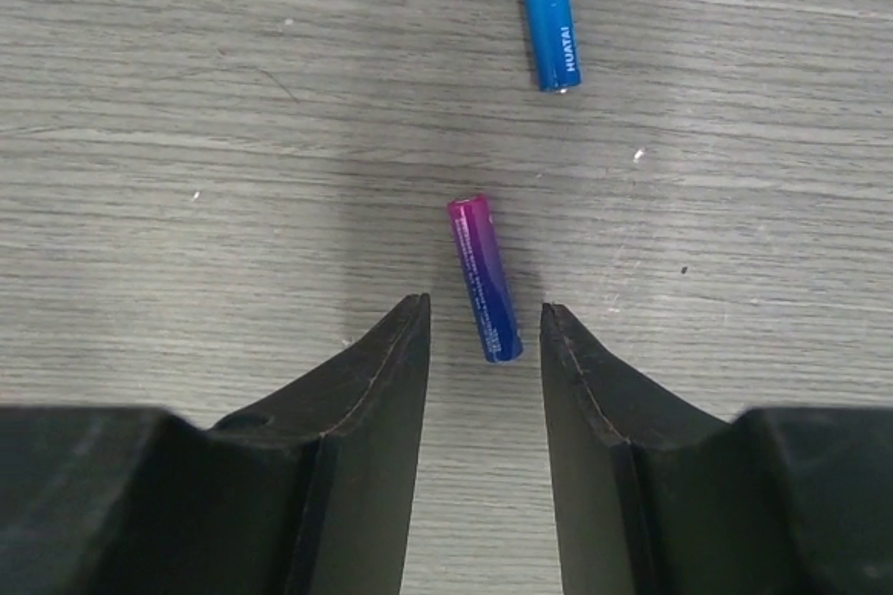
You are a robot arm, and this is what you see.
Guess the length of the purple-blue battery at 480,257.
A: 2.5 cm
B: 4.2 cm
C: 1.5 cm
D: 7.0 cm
B
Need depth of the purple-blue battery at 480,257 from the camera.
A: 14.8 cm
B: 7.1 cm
A
